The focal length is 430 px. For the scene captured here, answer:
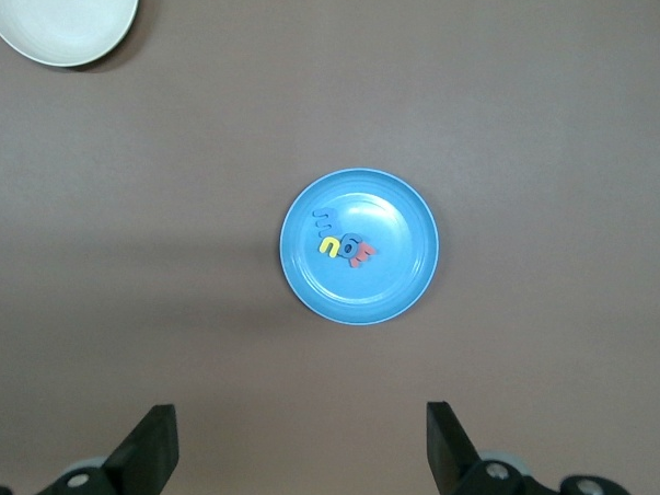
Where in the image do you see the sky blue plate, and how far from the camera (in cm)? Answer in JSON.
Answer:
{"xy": [405, 204], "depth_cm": 53.5}

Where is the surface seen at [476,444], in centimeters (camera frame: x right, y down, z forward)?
(20.3, 27.2, 57.7)

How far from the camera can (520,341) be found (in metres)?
0.558

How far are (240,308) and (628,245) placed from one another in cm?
51.2

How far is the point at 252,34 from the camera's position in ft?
1.736

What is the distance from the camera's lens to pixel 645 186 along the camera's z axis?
529 mm

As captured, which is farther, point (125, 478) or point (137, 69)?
point (137, 69)

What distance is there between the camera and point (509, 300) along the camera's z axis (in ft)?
1.814

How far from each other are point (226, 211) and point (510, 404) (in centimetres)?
46.2

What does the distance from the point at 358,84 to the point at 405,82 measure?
58 millimetres

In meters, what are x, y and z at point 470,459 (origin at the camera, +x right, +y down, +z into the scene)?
(0.038, 0.057, 0.112)

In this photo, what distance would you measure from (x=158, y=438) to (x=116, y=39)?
1.766 feet

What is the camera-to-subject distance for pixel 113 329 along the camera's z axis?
579mm

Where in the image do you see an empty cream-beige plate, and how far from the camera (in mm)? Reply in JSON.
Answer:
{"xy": [97, 39], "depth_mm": 531}

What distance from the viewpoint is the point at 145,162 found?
1.810 ft

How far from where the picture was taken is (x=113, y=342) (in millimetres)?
581

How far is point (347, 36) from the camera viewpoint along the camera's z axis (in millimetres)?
525
